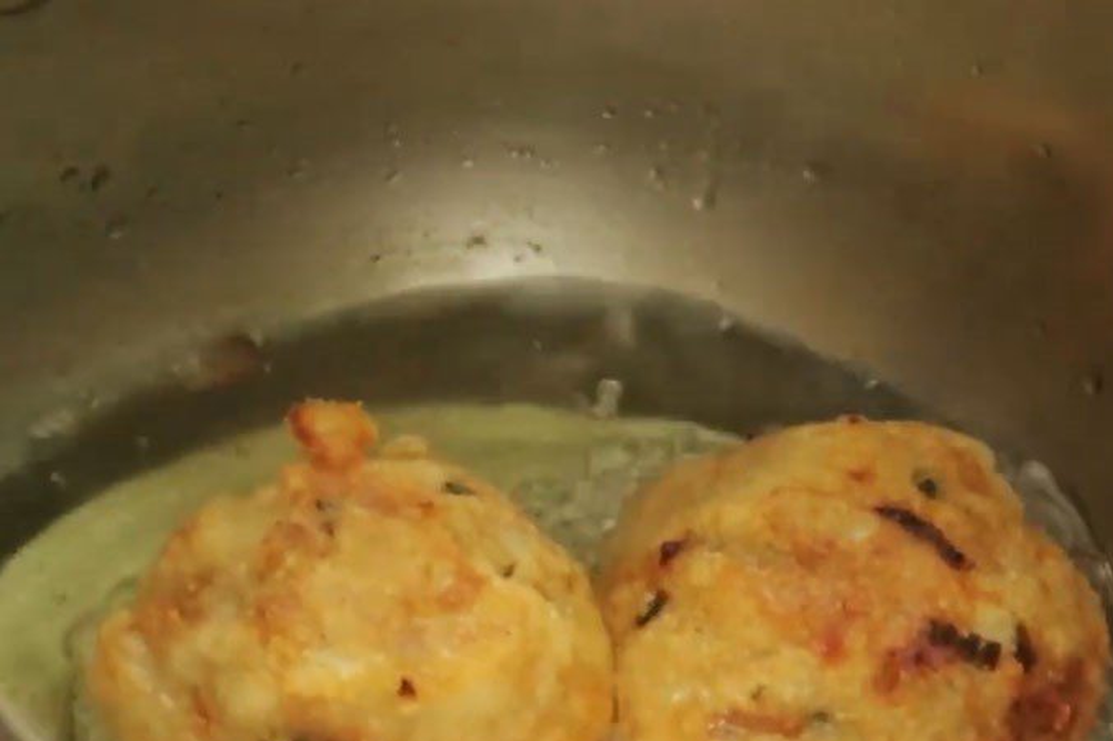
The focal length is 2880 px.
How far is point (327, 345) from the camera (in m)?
0.448
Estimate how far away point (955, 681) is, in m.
0.370
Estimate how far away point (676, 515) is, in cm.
39.2
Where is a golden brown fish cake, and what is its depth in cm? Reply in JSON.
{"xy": [354, 649], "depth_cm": 35.9}
